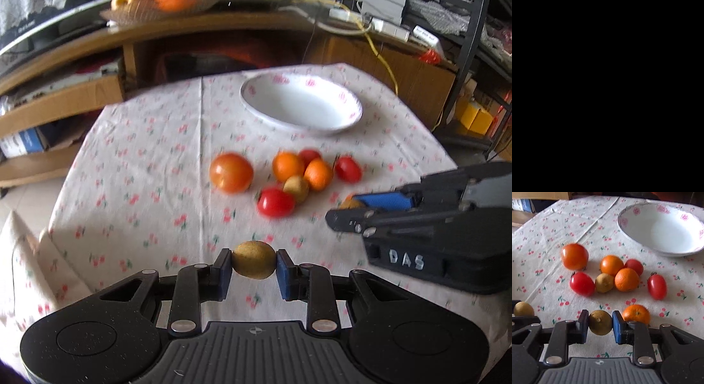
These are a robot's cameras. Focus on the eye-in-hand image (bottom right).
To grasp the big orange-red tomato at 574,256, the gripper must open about 42 millimetres.
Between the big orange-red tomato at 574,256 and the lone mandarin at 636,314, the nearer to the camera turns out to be the lone mandarin.
